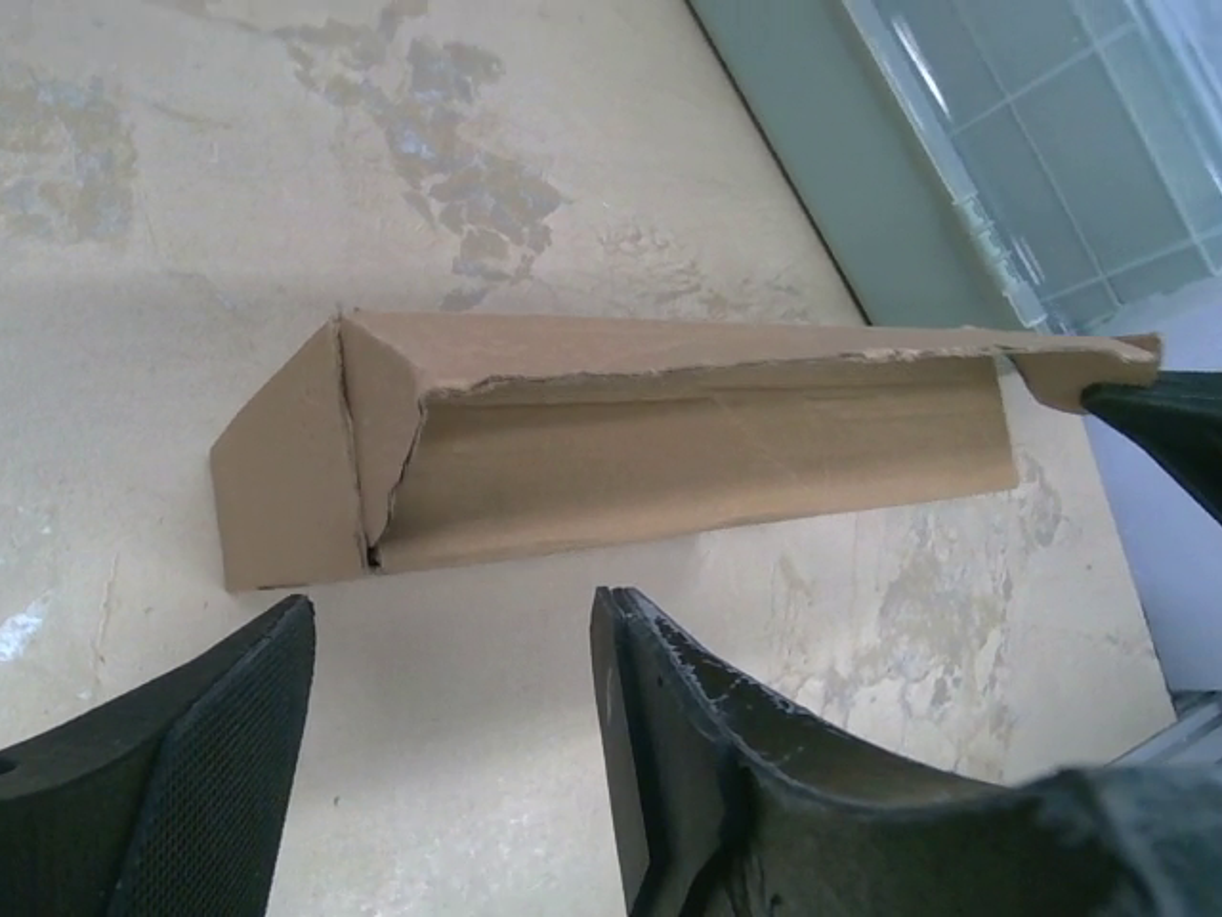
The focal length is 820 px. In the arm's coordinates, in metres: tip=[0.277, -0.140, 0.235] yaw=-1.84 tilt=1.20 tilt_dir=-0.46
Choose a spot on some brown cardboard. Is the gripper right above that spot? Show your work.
Brown cardboard: at (447, 440)
Going straight down, the gripper lands at: (246, 672)
Offset right in the image ≈ 0.009 m
Offset up in the image ≈ 0.043 m
Image right, in the arm's axes = (cos(yaw), sin(yaw)) = (cos(-1.84), sin(-1.84)) = (-0.266, -0.964)
Image up, in the arm's axes = (-sin(yaw), cos(yaw)) = (0.964, -0.266)
Move = offset right * image right + offset up * image up = 0.009 * (-0.266, -0.964) + 0.043 * (0.964, -0.266) = (0.039, -0.020) m
Goal = tip + move = (0.277, -0.140) + (0.039, -0.020) = (0.316, -0.160) m
Length of the move = sqrt(0.039^2 + (-0.020)^2) = 0.044 m
Lined up (within 0.02 m)? 0.044 >= 0.02, so no
